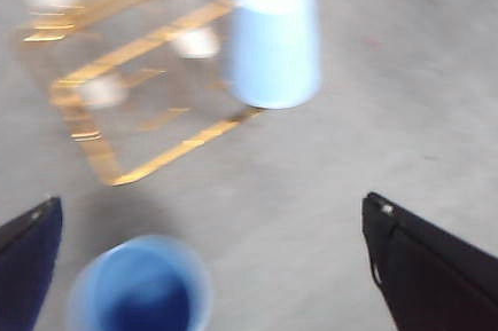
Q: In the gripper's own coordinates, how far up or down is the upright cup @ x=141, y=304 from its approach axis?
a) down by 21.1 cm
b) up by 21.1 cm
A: a
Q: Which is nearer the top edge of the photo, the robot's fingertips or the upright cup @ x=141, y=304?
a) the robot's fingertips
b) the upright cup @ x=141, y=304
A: a
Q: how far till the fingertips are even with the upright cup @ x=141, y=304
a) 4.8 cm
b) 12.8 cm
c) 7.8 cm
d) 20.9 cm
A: d
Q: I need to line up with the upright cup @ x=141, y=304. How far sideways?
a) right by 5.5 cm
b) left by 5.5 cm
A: b
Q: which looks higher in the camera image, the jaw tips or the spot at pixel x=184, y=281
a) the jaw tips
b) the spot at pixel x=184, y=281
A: a
